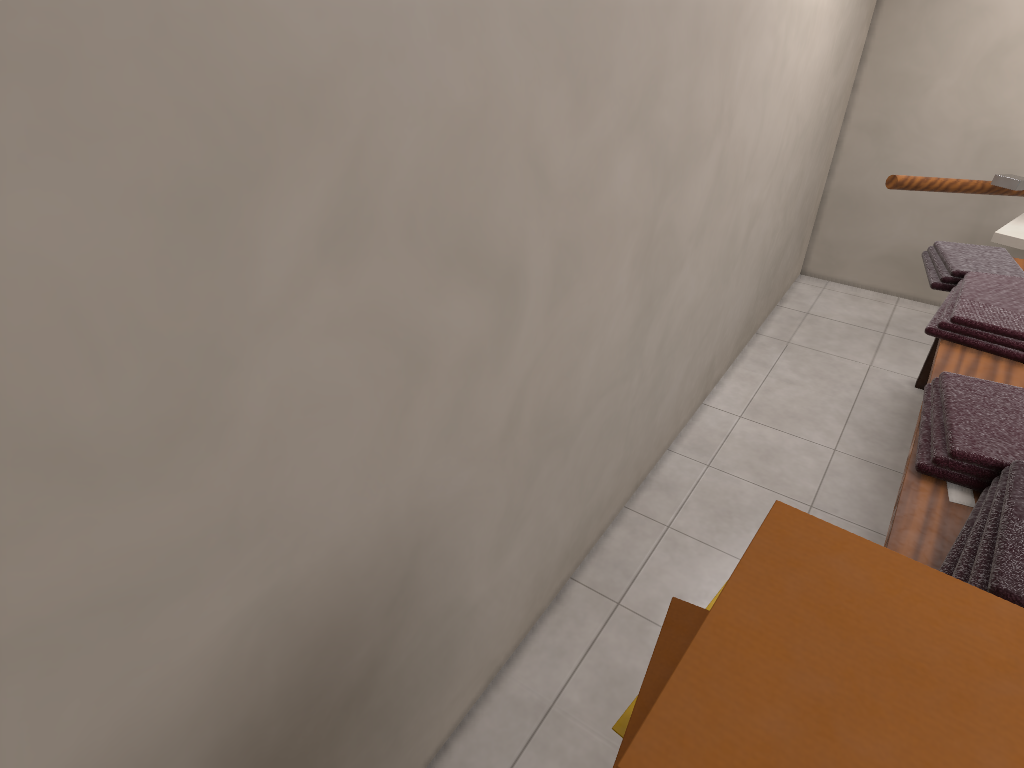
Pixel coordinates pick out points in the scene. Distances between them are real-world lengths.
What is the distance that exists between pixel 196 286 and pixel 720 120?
6.141ft

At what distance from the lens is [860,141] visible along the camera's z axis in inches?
157.56

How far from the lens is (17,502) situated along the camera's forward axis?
0.66m

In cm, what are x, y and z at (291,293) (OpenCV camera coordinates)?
(-30.3, -12.4, 86.7)

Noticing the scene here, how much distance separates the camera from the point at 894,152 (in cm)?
392.6

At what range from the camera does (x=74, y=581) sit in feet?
2.44

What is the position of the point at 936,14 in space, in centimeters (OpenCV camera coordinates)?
(236.7, -206.1, 351.7)

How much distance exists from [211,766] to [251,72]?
3.484 feet

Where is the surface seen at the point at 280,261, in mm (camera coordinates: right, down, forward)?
(-307, -162, 835)

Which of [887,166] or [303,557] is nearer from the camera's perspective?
[303,557]

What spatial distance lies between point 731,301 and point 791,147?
0.80m

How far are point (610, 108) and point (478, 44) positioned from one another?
1.703ft

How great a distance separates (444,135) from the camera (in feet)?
3.33

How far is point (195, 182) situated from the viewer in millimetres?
707

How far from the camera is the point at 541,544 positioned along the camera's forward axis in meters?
1.99

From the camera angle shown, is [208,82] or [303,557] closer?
[208,82]

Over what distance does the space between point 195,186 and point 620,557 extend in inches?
82.45

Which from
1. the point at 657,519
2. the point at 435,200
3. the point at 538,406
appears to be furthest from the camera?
the point at 657,519

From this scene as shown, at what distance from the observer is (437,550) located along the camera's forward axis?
1.45m

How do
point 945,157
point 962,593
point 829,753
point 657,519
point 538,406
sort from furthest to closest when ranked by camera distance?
1. point 945,157
2. point 657,519
3. point 538,406
4. point 962,593
5. point 829,753

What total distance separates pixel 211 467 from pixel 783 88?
2.67 m

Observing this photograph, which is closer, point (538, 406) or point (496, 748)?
point (538, 406)

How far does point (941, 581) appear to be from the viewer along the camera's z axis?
77.6 centimetres
